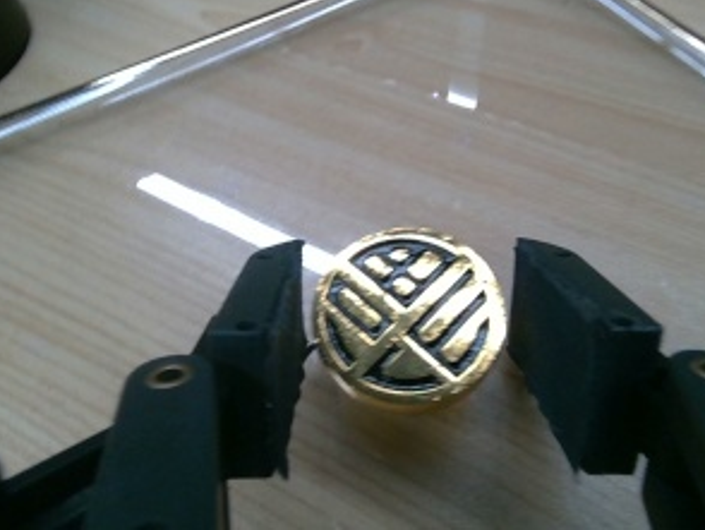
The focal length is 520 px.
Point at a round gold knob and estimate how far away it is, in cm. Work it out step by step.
Pixel: (408, 296)
Edge pixels: (315, 318), (504, 318)
Apparent size = 504 - 315 = 189 px
Physical size ≈ 2.9 cm
Depth = focal length * physical size / apparent size = 520 * 2.9 / 189 = 8.0 cm
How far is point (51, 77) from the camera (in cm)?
18.2
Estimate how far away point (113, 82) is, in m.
0.177
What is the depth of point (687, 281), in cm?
12.0
